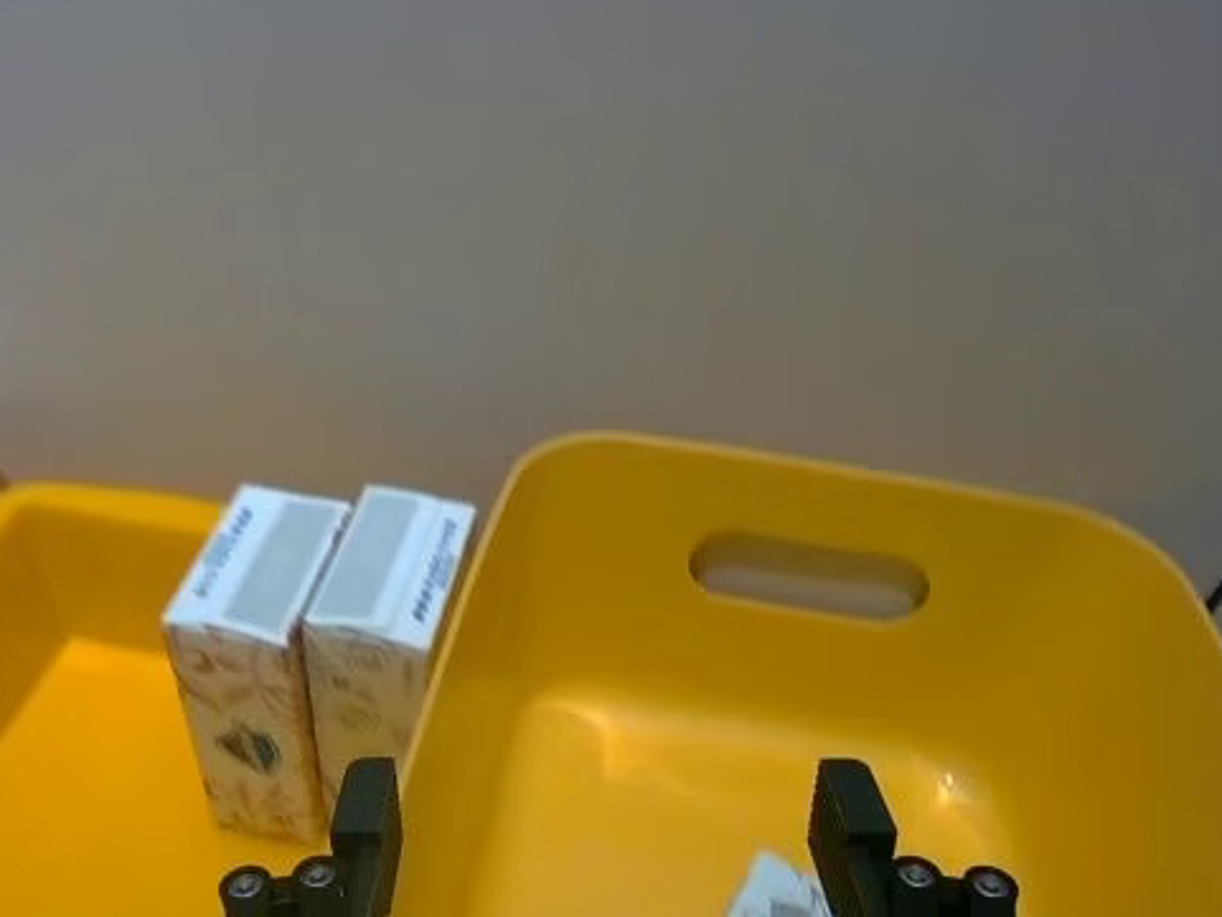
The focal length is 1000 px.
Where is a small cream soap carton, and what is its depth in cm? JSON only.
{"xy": [242, 598], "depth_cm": 27.0}
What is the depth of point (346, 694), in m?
0.28
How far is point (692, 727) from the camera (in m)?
0.38
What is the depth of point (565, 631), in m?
0.36
